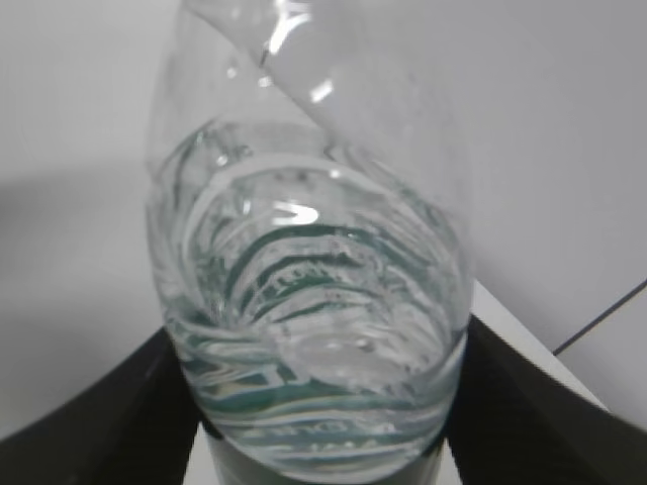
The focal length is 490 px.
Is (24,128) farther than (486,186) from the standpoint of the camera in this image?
No

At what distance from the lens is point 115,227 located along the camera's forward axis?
1.105ft

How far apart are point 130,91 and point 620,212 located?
40.9cm

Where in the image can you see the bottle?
(308, 293)

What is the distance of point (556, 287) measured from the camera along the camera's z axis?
0.407m

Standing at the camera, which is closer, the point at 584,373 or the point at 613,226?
the point at 613,226

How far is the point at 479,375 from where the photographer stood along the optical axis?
90 mm

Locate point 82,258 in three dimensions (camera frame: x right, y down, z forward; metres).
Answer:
(-0.152, 0.021, 0.312)

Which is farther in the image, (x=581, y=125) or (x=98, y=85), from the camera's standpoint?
(x=98, y=85)

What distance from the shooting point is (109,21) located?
512 mm

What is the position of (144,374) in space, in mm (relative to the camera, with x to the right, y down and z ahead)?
(-32, 26, 87)

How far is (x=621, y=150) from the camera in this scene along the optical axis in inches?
13.55

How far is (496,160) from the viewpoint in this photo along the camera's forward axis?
1.337 ft

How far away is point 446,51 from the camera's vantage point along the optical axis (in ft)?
1.335

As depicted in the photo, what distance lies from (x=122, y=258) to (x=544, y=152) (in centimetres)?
31.3

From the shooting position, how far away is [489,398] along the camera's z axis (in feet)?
0.281

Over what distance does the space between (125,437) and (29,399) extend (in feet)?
0.705

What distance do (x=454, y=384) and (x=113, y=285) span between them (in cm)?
25.6
